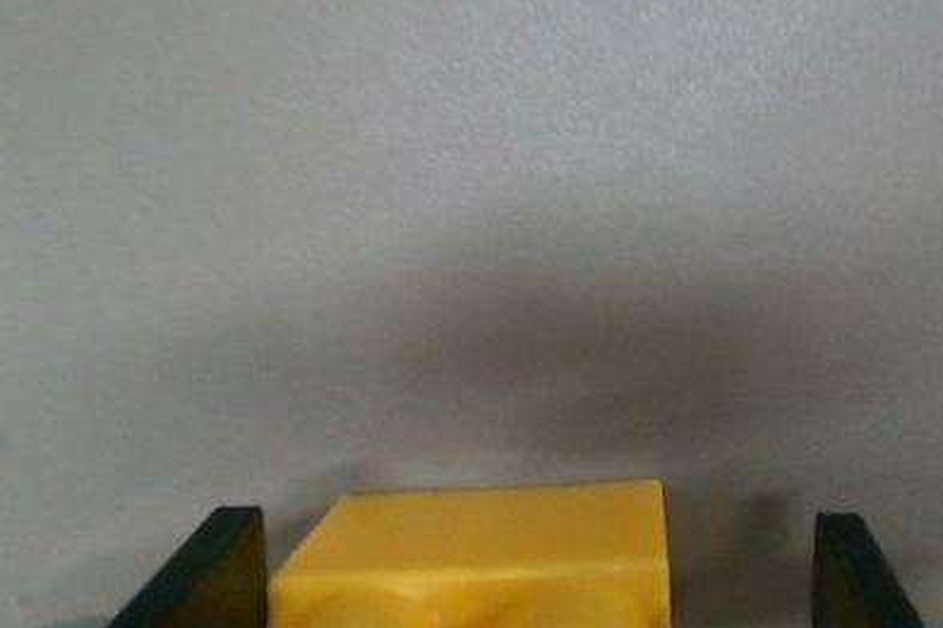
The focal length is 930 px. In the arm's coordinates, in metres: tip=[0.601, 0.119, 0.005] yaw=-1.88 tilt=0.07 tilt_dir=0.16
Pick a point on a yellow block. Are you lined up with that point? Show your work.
Yellow block: at (478, 612)
Where the gripper would land: (544, 531)
Gap right in the picture ~ -0.009 m
Gap up in the picture ~ -0.003 m
Picture right, in the arm's axes = (cos(yaw), sin(yaw)) = (cos(-1.88), sin(-1.88)) = (-0.304, -0.953)
Picture up, in the arm's axes = (-sin(yaw), cos(yaw)) = (0.953, -0.304)
Move = gap right * picture right + gap up * picture up = -0.009 * (-0.304, -0.953) + (-0.003) * (0.953, -0.304) = (0.000, 0.009) m
Target = tip + move = (0.601, 0.119) + (0.000, 0.009) = (0.601, 0.128) m
Distance to move = sqrt(0.000**2 + 0.009**2) = 0.009 m
Lined up (within 0.02 m)? 0.009 < 0.02, so yes
